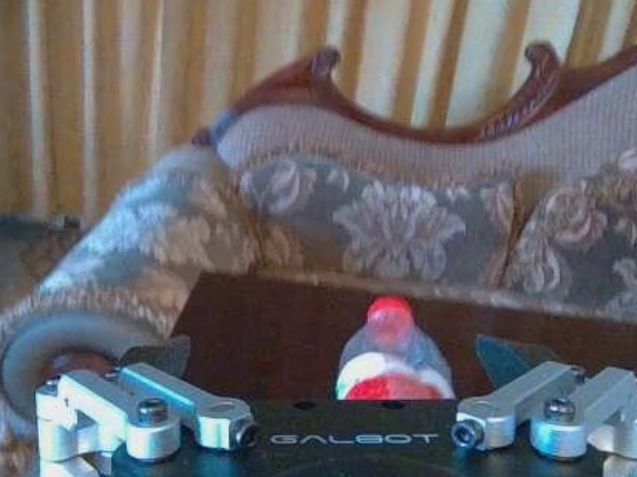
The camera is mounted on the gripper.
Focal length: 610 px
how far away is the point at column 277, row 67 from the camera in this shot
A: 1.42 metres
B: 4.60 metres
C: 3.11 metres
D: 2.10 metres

D

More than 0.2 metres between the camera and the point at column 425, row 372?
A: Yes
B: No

A

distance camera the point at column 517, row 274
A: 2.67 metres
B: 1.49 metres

B

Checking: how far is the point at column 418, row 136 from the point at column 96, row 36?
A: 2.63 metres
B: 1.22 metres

B

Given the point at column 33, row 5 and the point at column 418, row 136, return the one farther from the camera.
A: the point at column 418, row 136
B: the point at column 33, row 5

B

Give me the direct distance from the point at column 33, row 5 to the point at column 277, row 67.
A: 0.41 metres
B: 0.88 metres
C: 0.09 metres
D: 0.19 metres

B

